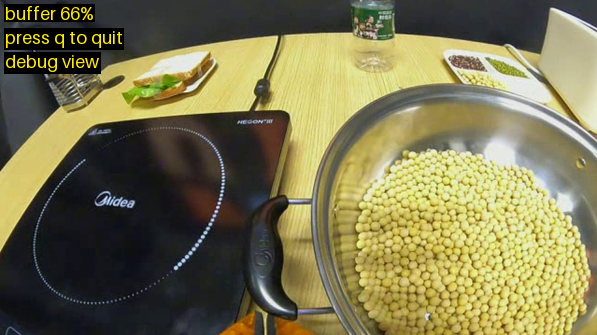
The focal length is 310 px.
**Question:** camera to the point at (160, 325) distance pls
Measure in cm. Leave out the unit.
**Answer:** 14.0

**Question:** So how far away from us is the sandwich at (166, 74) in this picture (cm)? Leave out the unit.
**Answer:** 39.1

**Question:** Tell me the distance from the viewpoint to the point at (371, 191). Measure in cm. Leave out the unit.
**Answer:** 24.2

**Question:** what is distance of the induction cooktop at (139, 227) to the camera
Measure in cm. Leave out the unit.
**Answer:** 19.1

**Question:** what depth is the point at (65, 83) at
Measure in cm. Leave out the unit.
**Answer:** 41.0

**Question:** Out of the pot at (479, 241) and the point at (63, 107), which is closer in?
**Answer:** pot at (479, 241)

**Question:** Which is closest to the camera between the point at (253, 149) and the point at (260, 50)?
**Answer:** point at (253, 149)

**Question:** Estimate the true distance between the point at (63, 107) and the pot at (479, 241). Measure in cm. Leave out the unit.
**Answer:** 67.3

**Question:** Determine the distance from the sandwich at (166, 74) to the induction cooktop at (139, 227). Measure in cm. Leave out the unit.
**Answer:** 29.9

